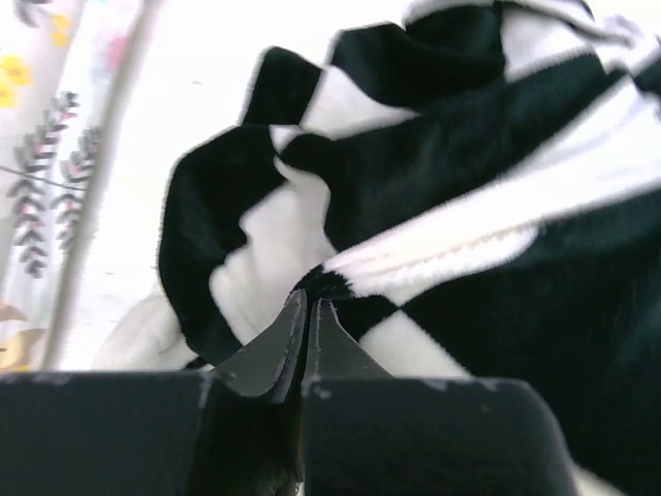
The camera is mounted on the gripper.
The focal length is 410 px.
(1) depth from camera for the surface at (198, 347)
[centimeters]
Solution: It's 25.4 cm away.
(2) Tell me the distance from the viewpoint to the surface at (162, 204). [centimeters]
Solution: About 29.6 cm.
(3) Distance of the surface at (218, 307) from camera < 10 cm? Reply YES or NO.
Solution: NO
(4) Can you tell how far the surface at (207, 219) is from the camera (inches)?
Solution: Somewhere near 10.5 in.
